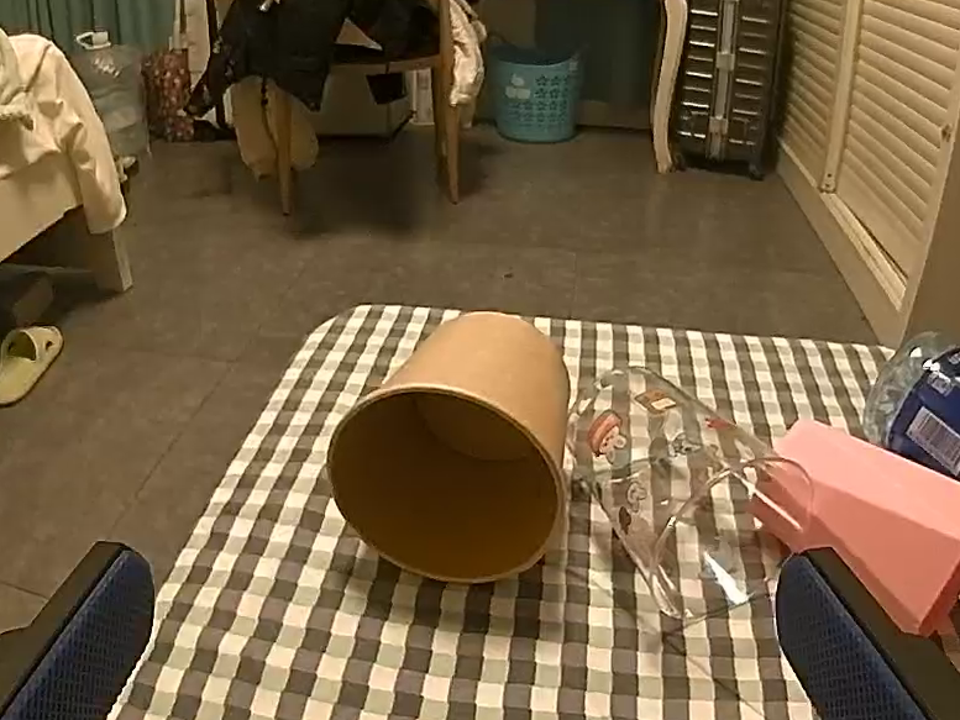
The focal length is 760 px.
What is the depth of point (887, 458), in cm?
26.5
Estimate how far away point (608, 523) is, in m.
0.319
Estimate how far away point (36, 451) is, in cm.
111.8
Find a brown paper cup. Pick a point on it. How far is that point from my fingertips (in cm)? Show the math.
Where the fingertips would meet: at (461, 533), depth ≈ 13.1 cm
Brown paper cup: at (445, 473), depth ≈ 33.2 cm
Forward = object depth - fingertip depth = 33.2 - 13.1 = 20.1 cm
Right of the fingertips ≈ -0.8 cm
Down from the fingertips ≈ 2.6 cm
Straight-line distance = √(forward² + right² + down²) = √(20.1² + (-0.8)² + 2.6²) = 20.3 cm
